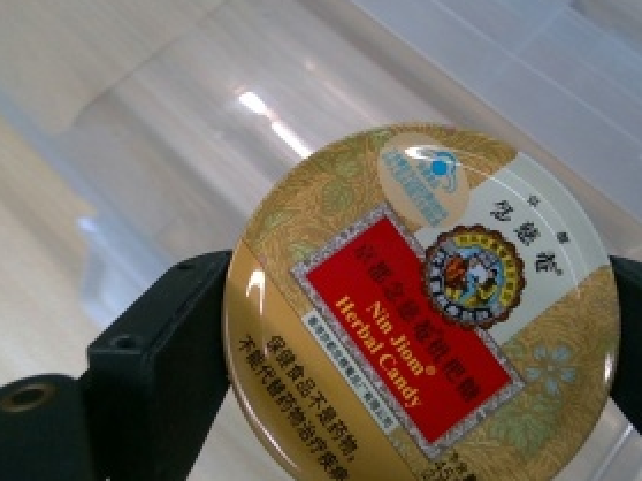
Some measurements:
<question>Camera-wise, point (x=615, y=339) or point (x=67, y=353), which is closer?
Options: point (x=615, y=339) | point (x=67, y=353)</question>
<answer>point (x=615, y=339)</answer>
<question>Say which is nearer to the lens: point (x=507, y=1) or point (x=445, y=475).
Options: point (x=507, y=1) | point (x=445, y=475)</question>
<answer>point (x=445, y=475)</answer>
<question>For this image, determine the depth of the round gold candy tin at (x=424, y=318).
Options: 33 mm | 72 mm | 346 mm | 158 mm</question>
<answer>72 mm</answer>
